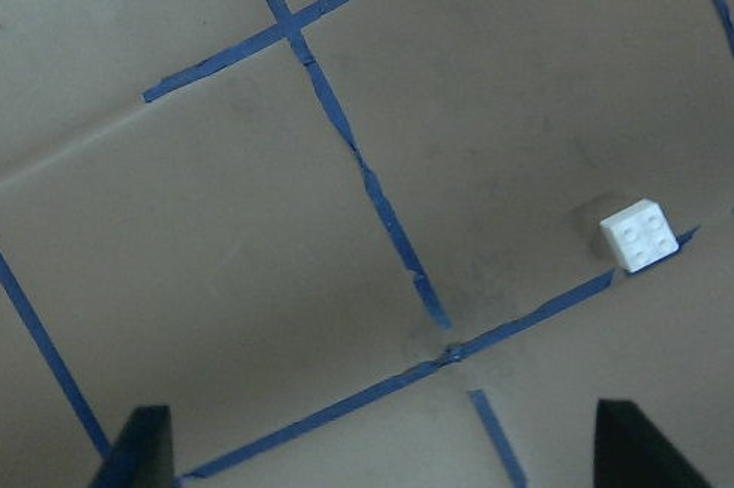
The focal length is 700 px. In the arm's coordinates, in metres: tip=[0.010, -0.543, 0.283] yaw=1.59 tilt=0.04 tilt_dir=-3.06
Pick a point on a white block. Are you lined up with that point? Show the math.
White block: pixel (640, 234)
Spot straight below the gripper: (349, 227)
Offset right in the picture ≈ 0.177 m
Offset up in the picture ≈ -0.004 m
Picture right, in the arm's axes = (cos(yaw), sin(yaw)) = (cos(1.59), sin(1.59)) = (-0.019, 1.000)
Picture up, in the arm's axes = (-sin(yaw), cos(yaw)) = (-1.000, -0.019)
Move = offset right · picture right + offset up · picture up = 0.177 · (-0.019, 1.000) + (-0.004) · (-1.000, -0.019) = (0.001, 0.177) m
New position = tip + move = (0.010, -0.543) + (0.001, 0.177) = (0.011, -0.366) m
Length of the move = √(0.001² + 0.177²) = 0.177 m
Lined up (within 0.02 m)? 0.177 ≥ 0.02, so no
